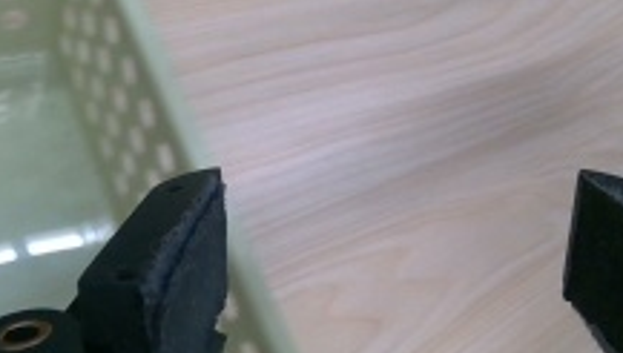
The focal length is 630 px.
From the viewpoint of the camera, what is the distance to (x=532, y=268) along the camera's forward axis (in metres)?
0.297

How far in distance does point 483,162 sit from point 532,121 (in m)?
0.049

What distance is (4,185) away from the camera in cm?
22.7

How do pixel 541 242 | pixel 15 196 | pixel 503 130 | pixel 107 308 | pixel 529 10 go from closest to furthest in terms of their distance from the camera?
1. pixel 107 308
2. pixel 15 196
3. pixel 541 242
4. pixel 503 130
5. pixel 529 10

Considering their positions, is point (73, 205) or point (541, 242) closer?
point (73, 205)

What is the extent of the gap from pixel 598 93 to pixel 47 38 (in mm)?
307

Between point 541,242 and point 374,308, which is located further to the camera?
point 541,242

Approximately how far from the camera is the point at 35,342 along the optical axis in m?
0.065

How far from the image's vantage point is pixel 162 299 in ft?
0.231

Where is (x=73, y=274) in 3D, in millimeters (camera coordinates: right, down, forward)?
(-83, 34, 222)

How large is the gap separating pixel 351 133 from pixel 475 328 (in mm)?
105

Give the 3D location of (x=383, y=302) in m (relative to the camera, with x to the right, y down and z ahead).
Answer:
(0.030, 0.053, 0.261)

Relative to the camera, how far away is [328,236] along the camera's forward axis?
26.6 cm

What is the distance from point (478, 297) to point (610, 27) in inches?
9.45

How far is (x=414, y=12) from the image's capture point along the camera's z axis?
1.137 feet

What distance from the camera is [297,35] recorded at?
1.014 ft

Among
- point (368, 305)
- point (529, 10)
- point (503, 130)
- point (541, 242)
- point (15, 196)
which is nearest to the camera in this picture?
point (15, 196)

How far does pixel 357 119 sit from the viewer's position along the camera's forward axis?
29.9 centimetres

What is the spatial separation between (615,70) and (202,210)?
14.86 inches

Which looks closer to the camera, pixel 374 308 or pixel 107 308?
pixel 107 308

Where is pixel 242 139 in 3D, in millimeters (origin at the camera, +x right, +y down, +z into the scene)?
(-29, -16, 273)

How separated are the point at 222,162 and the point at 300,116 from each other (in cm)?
4.6

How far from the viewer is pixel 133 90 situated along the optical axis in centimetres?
18.8
